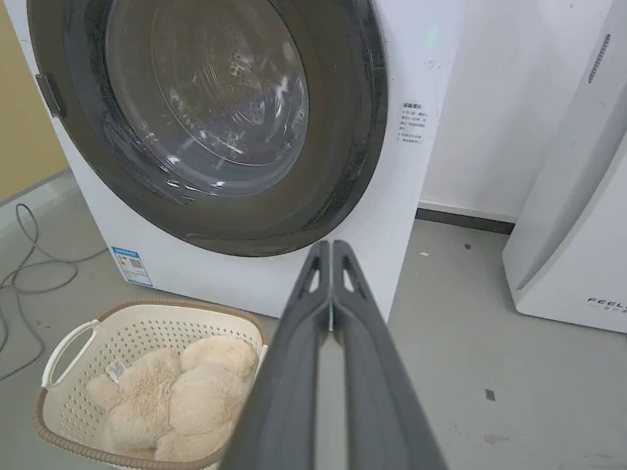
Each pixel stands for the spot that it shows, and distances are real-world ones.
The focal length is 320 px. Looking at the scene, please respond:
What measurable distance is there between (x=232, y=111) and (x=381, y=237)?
292 mm

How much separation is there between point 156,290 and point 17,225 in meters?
0.615

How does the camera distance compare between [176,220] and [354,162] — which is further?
[176,220]

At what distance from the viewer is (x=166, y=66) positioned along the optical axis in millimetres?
464

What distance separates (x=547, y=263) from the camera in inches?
24.80

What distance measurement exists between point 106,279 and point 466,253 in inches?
38.00

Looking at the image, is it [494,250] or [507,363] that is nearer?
[507,363]

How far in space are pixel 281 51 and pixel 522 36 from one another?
0.608m

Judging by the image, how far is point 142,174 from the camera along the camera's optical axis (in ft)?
1.725

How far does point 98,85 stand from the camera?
0.467m

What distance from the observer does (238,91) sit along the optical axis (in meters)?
0.461

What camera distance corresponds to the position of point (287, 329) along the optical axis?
7.6cm

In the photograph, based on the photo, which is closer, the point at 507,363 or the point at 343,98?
the point at 343,98

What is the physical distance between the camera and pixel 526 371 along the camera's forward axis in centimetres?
62.4

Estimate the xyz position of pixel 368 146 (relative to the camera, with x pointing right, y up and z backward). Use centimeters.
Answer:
(6.3, 10.1, -36.4)

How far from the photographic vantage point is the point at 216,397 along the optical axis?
47.7cm

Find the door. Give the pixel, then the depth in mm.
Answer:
(353, 130), 362 mm

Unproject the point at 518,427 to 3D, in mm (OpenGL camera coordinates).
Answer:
(357, -336, -542)
